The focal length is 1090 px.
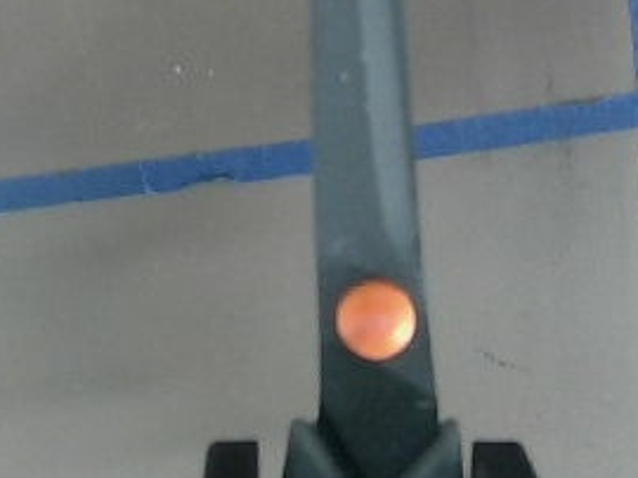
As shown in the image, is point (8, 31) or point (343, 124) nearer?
point (343, 124)

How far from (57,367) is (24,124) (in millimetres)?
74

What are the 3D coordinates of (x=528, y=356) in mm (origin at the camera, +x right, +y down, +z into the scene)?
(61, 34, 323)

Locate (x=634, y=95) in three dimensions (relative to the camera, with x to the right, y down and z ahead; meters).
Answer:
(0.088, -0.040, 0.310)

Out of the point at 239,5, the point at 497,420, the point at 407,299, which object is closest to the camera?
the point at 407,299

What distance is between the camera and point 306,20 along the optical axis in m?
0.31

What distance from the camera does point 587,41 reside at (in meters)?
0.31

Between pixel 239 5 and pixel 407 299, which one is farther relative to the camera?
pixel 239 5

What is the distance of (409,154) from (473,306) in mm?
182

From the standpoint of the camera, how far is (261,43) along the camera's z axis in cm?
30.8

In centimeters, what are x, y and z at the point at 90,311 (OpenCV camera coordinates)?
(-6.8, 2.2, 32.4)

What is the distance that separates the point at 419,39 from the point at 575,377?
109 mm

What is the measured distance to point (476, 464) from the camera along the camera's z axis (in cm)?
14.3

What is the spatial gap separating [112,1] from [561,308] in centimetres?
15.7

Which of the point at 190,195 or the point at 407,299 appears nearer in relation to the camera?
the point at 407,299

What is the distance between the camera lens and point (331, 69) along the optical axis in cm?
14.3

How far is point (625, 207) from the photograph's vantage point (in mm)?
315

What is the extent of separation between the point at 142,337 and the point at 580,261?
130 mm

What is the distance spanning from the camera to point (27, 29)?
1.020 feet

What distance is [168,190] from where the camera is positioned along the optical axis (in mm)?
317

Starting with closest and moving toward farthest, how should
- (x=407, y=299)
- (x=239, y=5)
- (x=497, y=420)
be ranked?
1. (x=407, y=299)
2. (x=239, y=5)
3. (x=497, y=420)

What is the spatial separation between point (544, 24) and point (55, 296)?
0.16 meters

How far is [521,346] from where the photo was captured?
323 mm
